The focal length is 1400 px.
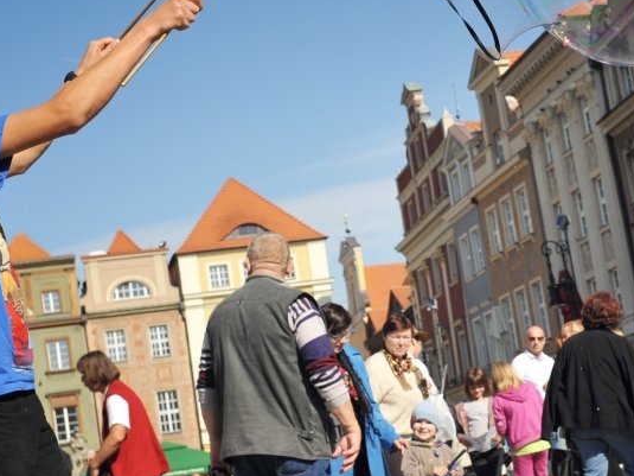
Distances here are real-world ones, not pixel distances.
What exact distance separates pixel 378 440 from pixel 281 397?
1.77 metres

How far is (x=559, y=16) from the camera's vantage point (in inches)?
301

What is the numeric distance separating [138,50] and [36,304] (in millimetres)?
75857

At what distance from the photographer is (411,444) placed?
28.4 ft

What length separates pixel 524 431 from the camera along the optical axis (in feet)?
39.2

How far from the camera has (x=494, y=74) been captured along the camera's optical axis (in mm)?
60346

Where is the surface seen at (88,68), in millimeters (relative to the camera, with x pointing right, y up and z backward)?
(-575, 428, -3586)

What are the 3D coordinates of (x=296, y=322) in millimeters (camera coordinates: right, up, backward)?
(-96, -412, -6861)

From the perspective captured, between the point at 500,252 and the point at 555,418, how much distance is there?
52.8m

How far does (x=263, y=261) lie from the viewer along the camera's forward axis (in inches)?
287

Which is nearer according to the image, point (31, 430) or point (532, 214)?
point (31, 430)

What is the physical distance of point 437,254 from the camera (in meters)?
75.5

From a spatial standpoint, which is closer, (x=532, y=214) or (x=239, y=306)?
(x=239, y=306)

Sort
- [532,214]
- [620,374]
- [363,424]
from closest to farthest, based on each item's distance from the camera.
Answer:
[363,424] < [620,374] < [532,214]

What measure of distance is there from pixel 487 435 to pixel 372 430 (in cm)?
542

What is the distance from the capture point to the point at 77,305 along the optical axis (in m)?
78.5

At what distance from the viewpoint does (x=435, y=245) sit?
7548 centimetres

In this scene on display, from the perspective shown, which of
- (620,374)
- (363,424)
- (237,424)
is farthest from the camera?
(620,374)

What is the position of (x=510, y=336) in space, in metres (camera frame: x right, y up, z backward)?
(8.68, -4.43, -62.34)

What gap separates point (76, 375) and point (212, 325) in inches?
2734

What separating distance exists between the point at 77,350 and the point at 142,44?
7510cm

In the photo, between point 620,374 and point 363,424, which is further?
point 620,374

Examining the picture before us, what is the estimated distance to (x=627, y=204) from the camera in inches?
1873
